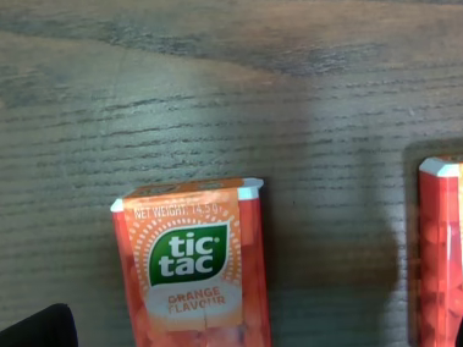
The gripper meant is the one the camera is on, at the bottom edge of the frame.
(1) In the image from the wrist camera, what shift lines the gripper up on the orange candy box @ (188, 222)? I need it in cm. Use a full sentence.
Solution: Getting the TCP in line with the orange candy box @ (188, 222) takes 1.9 centimeters left and 2.2 centimeters up.
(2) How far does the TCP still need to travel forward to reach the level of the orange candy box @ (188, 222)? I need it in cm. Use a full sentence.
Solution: Only counting the approach direction, the orange candy box @ (188, 222) is forward of the fingertip plane by 1.5 centimeters.
